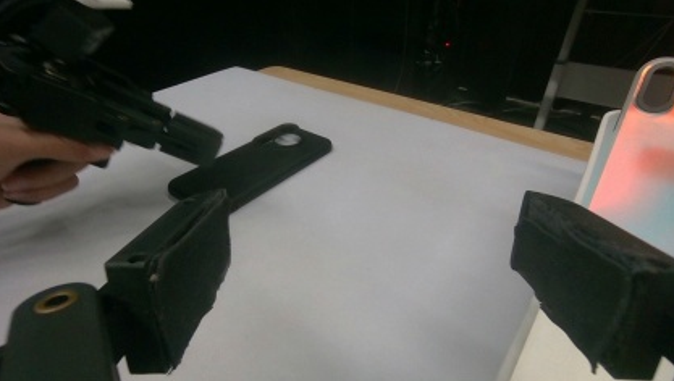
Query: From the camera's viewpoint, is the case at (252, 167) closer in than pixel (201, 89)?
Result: Yep
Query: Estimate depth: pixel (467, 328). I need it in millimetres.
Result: 215
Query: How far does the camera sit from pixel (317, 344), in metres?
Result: 0.208
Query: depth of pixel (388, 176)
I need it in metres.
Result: 0.350
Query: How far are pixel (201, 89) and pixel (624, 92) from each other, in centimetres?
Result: 156.9
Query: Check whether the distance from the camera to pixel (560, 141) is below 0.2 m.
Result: Nope
